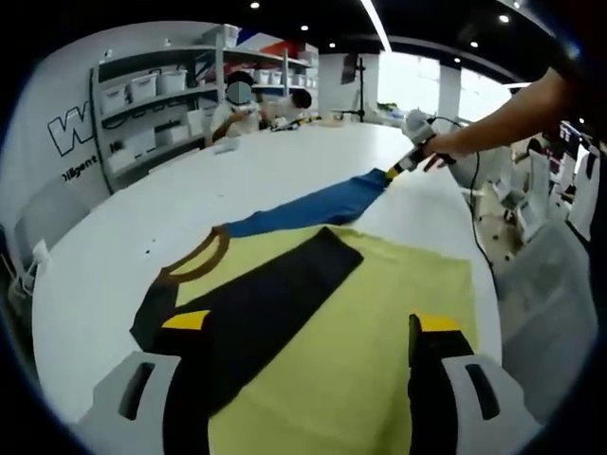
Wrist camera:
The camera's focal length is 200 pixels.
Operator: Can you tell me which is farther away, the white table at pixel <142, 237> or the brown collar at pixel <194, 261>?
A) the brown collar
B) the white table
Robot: B
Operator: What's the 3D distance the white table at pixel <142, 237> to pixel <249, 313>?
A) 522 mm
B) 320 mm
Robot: B
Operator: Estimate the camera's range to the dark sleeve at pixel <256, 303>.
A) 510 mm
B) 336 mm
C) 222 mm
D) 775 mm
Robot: C
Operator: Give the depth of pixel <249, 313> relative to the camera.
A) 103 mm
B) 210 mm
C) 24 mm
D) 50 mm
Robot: B
